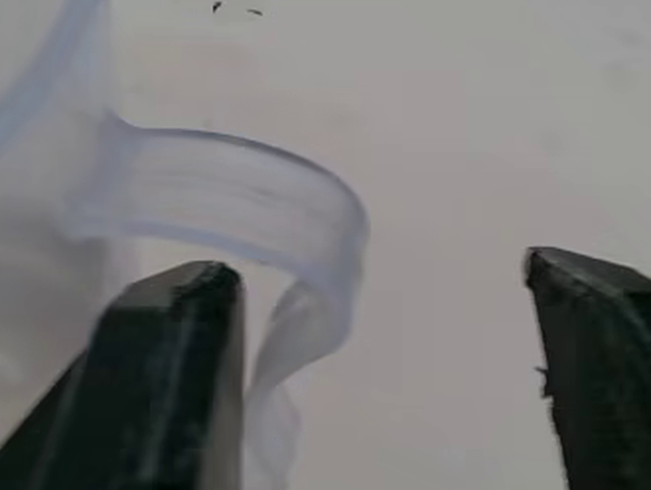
camera-to-spot at (119,344) distance (mm) = 69
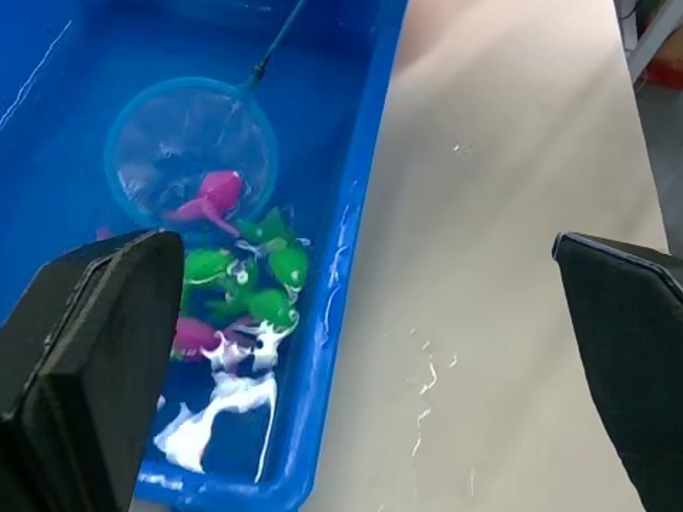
camera-to-spot at (274,494) distance (mm) = 153
